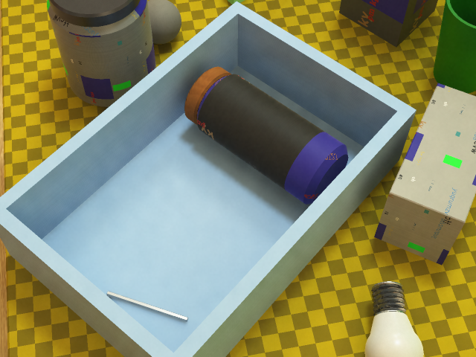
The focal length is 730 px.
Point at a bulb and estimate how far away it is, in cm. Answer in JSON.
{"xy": [391, 324], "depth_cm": 55.1}
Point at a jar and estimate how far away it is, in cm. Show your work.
Location: (265, 134)
Edges: (244, 160), (284, 104)
Span in pixels = √((284 − 244)² + (160 − 104)²) = 69 px
True span ≈ 6.0 cm
Distance from the camera = focal length × true span / span in pixels = 730 × 6.0 / 69 = 63.5 cm
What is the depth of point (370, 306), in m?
0.60
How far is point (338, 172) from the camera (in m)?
0.64
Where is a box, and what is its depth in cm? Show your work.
Location: (434, 179)
Edges: (409, 250), (473, 95)
Span in pixels = √((473 − 409)² + (250 − 95)²) = 168 px
True span ≈ 14.4 cm
Distance from the camera = focal length × true span / span in pixels = 730 × 14.4 / 168 = 62.6 cm
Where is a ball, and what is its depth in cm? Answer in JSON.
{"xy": [163, 21], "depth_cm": 72.2}
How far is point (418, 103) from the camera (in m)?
0.72
